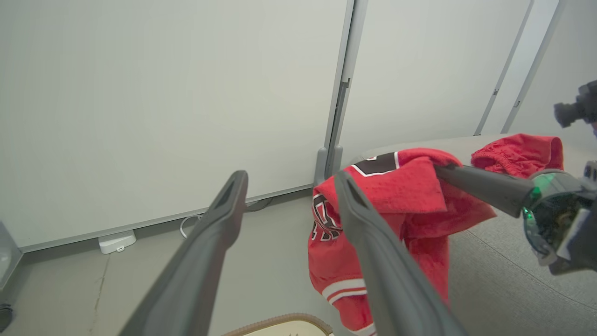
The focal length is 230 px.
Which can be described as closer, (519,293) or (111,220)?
(519,293)

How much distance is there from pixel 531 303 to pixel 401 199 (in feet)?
1.039

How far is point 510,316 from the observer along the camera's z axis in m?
0.303

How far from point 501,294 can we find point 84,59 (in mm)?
867

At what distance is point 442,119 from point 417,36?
50.0 cm

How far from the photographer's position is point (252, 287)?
60.1 centimetres

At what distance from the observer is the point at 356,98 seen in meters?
0.845

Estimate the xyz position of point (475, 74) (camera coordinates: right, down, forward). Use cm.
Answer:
(88.5, -43.6, 110.6)

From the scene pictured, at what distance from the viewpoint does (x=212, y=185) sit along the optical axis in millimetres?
729

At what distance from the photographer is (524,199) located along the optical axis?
14.0cm

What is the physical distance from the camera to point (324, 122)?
0.830 m

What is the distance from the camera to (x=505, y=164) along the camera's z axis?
1.351ft

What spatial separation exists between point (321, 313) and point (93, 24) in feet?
2.694

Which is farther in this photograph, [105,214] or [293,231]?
[293,231]

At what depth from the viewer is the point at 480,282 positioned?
33.9 cm

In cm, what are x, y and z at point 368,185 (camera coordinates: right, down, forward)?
(5.5, 1.9, 17.8)

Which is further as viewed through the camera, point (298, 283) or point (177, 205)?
point (177, 205)

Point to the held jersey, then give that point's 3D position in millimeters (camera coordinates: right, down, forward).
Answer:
(401, 186), at (78, 19, 171)
